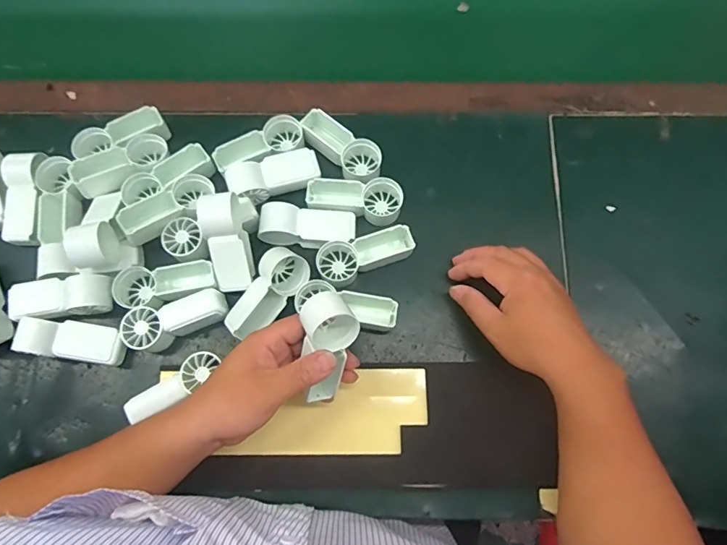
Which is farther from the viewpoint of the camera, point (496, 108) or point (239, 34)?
point (239, 34)

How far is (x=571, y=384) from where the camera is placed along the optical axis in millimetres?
380

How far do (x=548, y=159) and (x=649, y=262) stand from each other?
14.3cm

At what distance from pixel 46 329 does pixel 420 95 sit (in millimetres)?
440

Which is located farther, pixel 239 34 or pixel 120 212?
pixel 239 34

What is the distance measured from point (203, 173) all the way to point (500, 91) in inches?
13.20

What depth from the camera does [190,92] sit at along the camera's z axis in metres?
0.53

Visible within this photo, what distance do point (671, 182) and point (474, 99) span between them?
0.720ft

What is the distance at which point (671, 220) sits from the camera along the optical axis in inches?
19.14

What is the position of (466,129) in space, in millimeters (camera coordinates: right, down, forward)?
(110, -154, 513)

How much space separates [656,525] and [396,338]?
24.4 centimetres

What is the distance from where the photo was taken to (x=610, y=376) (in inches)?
14.78

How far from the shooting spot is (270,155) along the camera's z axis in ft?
1.55

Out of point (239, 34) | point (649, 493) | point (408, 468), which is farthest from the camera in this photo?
point (239, 34)

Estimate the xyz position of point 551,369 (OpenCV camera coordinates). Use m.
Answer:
(0.151, 0.078, 0.385)

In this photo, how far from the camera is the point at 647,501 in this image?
363 mm

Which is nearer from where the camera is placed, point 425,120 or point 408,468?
point 408,468

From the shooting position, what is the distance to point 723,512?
0.41 meters

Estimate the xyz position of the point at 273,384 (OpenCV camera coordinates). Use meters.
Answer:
(-0.068, 0.084, 0.352)

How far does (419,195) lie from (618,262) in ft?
0.68

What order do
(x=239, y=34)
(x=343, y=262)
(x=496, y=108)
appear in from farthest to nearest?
1. (x=239, y=34)
2. (x=496, y=108)
3. (x=343, y=262)

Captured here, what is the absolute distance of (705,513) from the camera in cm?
41.2

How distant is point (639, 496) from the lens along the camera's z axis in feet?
1.20
